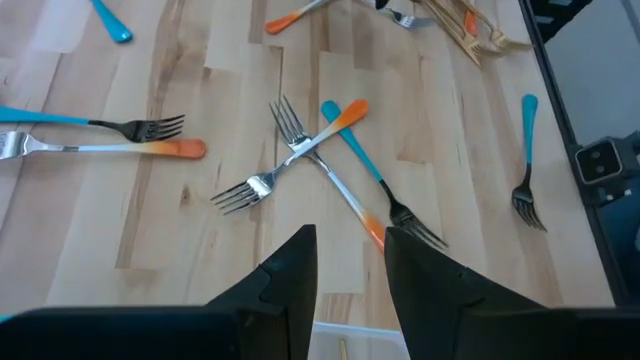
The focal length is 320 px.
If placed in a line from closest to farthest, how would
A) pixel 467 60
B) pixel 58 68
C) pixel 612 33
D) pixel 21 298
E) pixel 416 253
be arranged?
1. pixel 416 253
2. pixel 21 298
3. pixel 58 68
4. pixel 467 60
5. pixel 612 33

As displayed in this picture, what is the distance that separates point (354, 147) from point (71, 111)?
288 millimetres

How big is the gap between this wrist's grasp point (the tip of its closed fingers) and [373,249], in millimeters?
217

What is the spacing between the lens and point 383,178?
0.349 metres

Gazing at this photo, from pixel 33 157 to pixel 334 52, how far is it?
1.090 feet

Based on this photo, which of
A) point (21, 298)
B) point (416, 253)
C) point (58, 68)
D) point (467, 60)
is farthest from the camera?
point (467, 60)

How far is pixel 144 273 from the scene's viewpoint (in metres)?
0.276

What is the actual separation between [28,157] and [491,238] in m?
0.461

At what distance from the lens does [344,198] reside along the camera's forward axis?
1.092ft

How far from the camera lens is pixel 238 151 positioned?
1.091 ft

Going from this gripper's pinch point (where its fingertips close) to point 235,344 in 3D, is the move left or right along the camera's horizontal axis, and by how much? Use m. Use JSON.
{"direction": "left", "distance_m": 0.020}

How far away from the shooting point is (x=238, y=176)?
1.058ft

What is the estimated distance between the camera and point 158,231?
0.953 feet

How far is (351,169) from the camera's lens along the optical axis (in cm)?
34.7

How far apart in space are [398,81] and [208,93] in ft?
0.746

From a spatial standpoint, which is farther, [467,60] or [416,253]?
[467,60]

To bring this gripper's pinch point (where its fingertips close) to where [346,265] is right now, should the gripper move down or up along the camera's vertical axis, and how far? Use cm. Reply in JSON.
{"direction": "down", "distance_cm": 5.9}

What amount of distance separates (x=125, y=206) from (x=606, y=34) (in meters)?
2.459

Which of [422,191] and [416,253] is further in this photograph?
[422,191]

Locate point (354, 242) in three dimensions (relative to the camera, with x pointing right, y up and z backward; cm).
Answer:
(3.1, -5.8, -31.8)

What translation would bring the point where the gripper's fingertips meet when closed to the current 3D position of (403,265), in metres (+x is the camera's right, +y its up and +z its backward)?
(0.012, -0.003, 0.023)

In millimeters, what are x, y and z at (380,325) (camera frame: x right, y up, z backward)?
(52, -129, -293)

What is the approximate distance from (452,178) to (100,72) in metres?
0.398

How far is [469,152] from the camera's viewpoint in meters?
0.383

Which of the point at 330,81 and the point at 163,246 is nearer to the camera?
the point at 163,246

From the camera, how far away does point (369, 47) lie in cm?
41.7

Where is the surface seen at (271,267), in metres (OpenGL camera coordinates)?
(-0.012, -0.019, -0.074)
